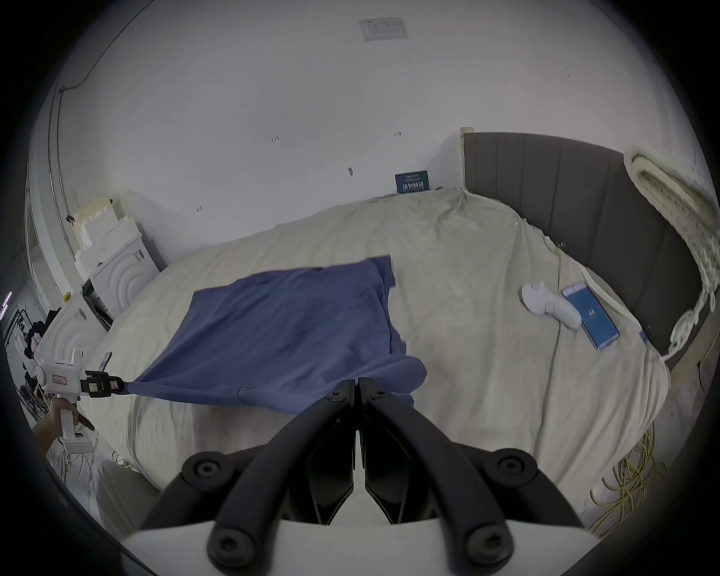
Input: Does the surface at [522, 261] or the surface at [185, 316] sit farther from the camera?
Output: the surface at [185, 316]
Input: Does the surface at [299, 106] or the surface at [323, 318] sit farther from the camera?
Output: the surface at [299, 106]
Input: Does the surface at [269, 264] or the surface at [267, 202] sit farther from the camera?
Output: the surface at [267, 202]
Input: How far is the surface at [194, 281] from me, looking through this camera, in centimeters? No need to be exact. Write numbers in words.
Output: seventy-four centimetres
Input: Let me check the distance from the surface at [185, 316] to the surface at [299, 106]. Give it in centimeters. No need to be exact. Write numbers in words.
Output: one hundred four centimetres
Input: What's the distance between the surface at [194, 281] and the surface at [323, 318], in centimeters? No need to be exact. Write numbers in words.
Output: seventy-four centimetres
